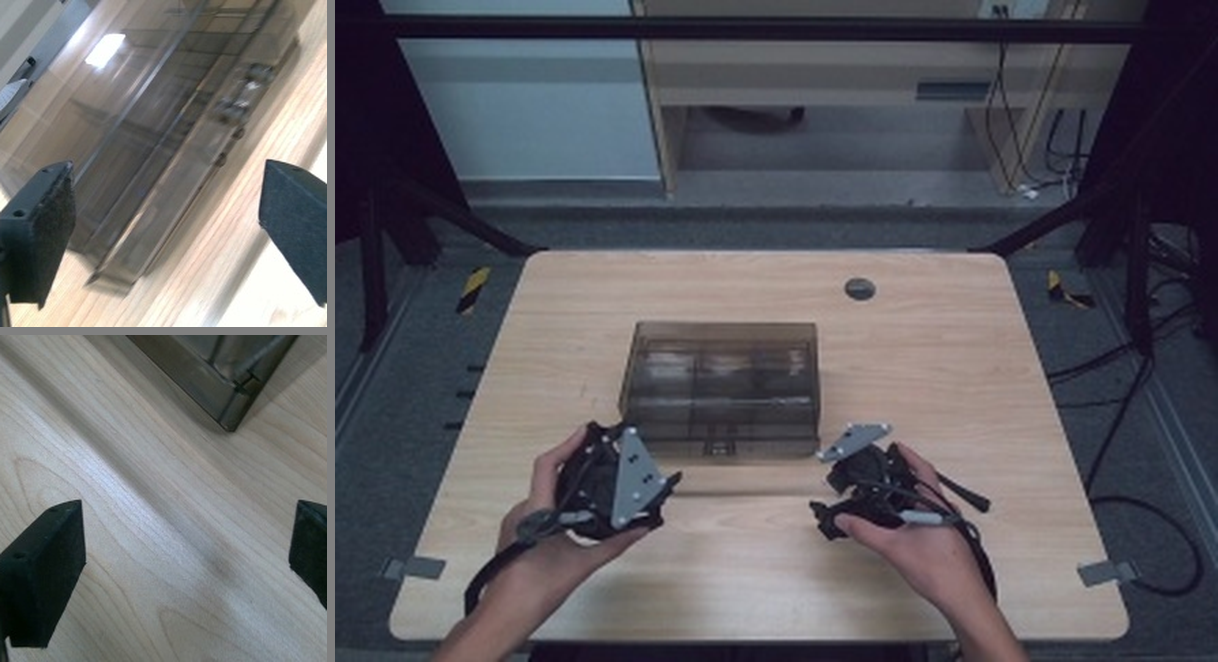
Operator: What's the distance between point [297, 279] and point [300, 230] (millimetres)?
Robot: approximately 114 millimeters
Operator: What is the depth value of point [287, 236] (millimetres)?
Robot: approximately 92 millimeters
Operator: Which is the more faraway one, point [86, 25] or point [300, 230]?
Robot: point [86, 25]
